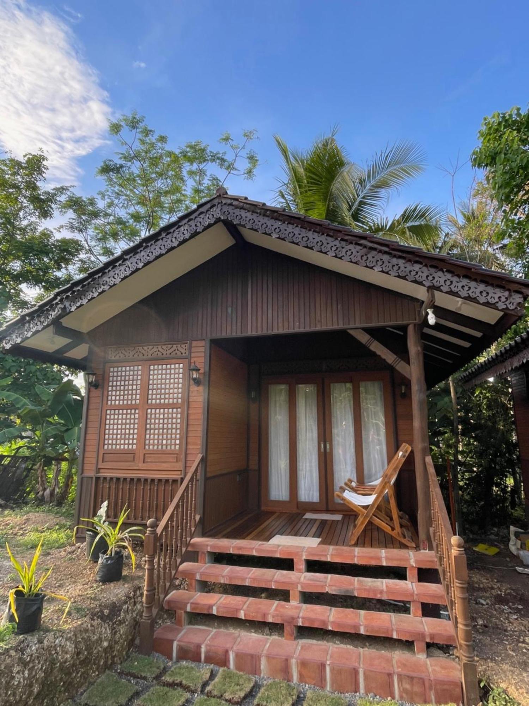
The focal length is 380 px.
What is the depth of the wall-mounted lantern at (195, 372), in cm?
481.4
